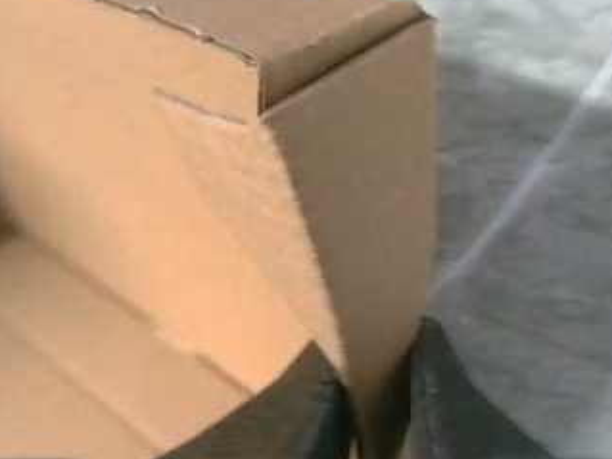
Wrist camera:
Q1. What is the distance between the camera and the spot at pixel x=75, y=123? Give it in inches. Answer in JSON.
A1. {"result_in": 7.5}

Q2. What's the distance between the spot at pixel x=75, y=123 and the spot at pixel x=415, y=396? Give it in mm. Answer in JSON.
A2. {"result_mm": 123}

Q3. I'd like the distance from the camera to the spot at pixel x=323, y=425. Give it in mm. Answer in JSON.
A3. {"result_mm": 96}

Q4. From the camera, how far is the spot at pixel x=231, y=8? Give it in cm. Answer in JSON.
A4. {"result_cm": 9.5}

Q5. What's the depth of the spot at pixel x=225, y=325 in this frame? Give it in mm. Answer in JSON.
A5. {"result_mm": 197}

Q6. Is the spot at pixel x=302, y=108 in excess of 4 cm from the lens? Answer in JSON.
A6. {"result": true}

